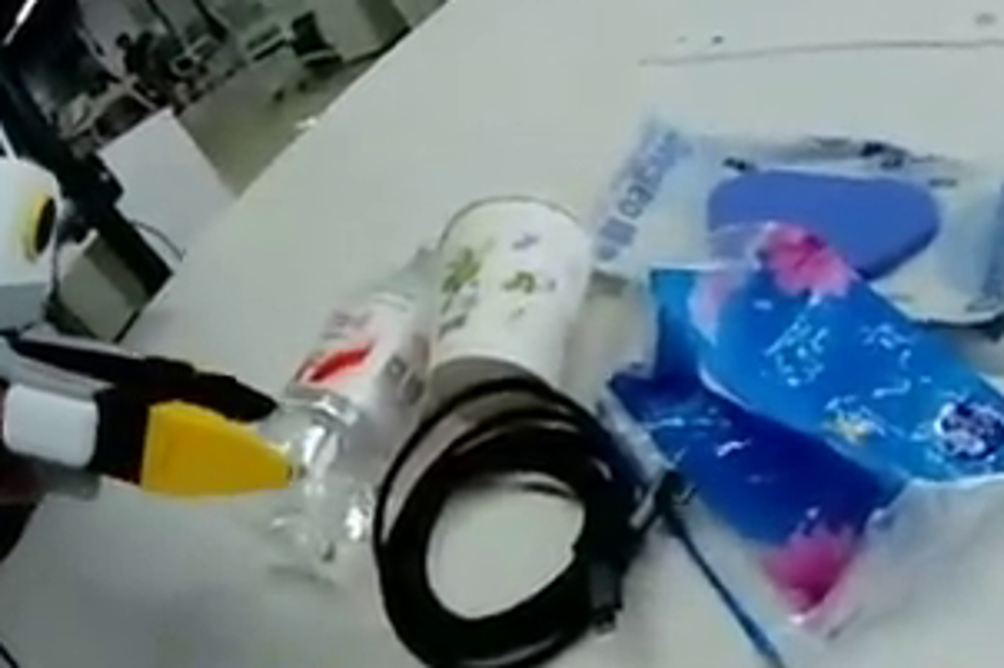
Prompt: Any idea how wide the white canister near (513, 257) is? (in cm) Just the number.
Response: 6

Prompt: So how far away from us is the blue packet near (832, 440) in this picture? (in cm) Just the number.
Response: 19

Prompt: Tell me how far into the scene the white canister near (513, 257) sits, measured from the camera. (in cm) Just the number.
Response: 28

